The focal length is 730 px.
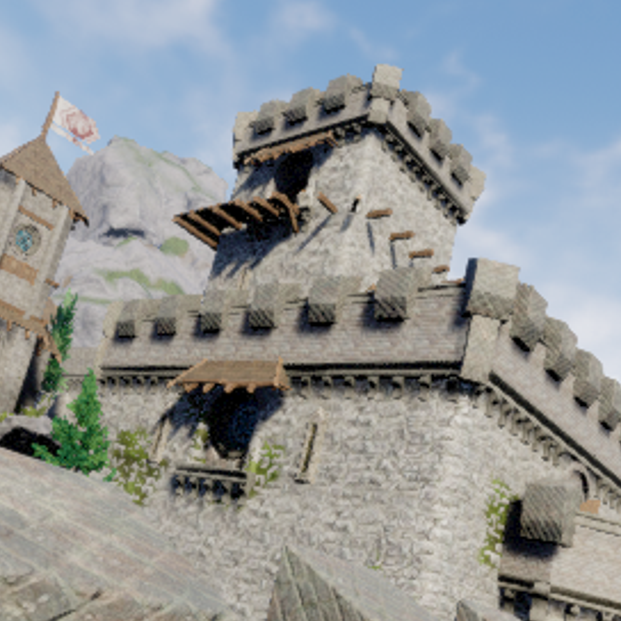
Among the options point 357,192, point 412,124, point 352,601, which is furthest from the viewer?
point 412,124

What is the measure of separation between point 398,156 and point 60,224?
75.1 ft

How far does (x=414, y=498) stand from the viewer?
2300 cm

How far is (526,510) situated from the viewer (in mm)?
24512

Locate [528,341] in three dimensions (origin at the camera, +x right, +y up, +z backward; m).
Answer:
(7.23, -1.17, -25.51)

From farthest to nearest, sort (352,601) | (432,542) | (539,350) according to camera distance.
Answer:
(539,350) > (432,542) > (352,601)

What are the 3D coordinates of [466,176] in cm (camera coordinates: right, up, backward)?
(905, 763, -4567)

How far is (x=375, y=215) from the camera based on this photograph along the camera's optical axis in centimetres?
3847

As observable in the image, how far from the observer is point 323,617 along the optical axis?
4978 mm

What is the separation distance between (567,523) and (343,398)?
8.37 meters

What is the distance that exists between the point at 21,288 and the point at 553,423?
3415 cm

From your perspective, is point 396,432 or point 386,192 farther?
point 386,192

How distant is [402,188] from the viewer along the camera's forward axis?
41821 millimetres

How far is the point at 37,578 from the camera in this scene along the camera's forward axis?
257 centimetres

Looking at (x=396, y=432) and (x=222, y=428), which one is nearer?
(x=396, y=432)

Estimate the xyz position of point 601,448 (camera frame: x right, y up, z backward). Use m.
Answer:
(12.13, -5.97, -31.73)

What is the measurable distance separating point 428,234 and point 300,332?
57.5ft

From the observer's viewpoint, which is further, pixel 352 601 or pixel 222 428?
pixel 222 428

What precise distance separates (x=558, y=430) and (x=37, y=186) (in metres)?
36.0

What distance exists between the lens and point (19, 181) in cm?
4688

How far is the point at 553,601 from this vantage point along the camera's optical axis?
2404 centimetres

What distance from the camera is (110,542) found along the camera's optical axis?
3324 millimetres

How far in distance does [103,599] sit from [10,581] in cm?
44
